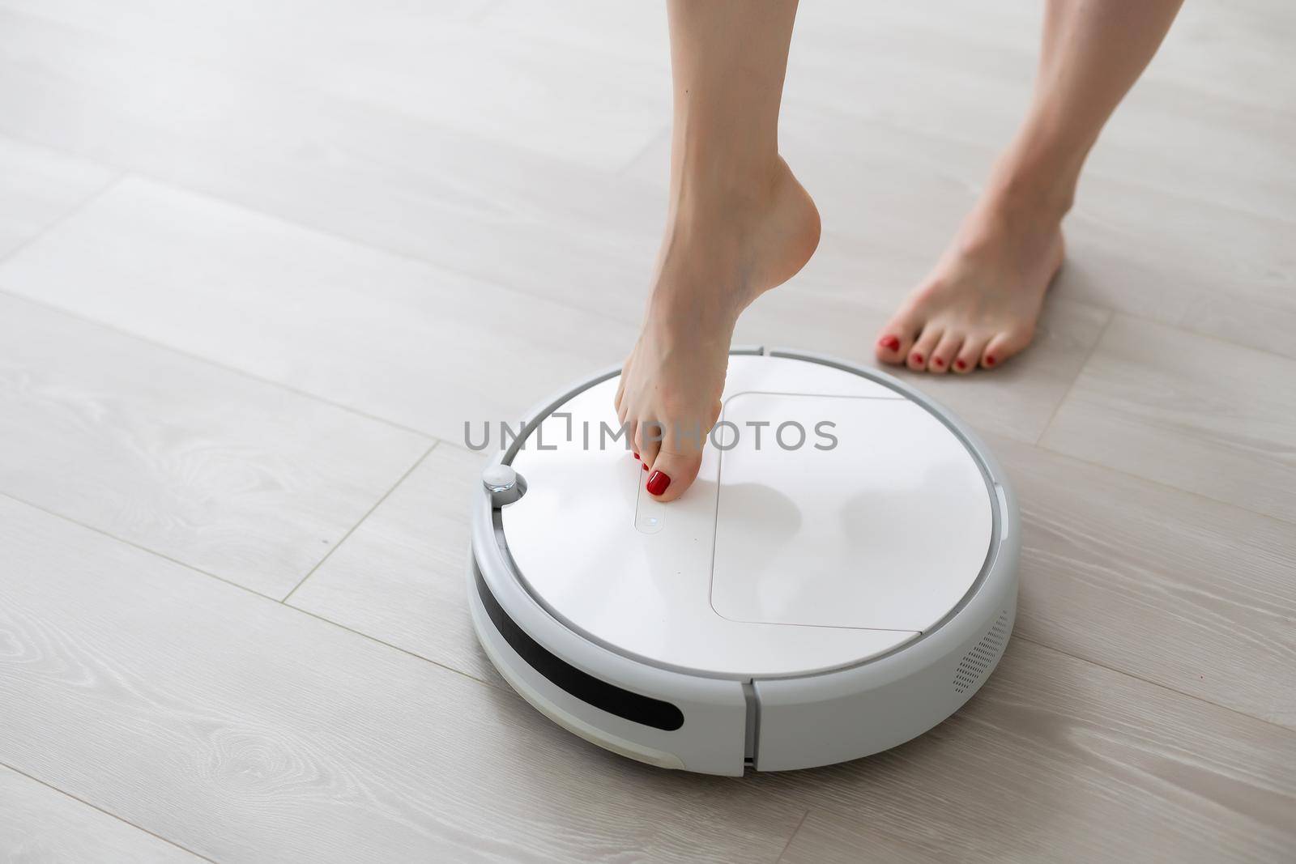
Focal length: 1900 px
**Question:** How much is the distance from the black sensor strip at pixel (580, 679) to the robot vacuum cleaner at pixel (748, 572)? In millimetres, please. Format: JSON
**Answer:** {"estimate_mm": 126}

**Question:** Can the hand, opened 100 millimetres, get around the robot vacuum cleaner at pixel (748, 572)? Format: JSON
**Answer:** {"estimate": false}

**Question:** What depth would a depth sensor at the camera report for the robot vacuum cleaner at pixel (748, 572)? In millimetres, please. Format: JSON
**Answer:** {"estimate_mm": 1176}

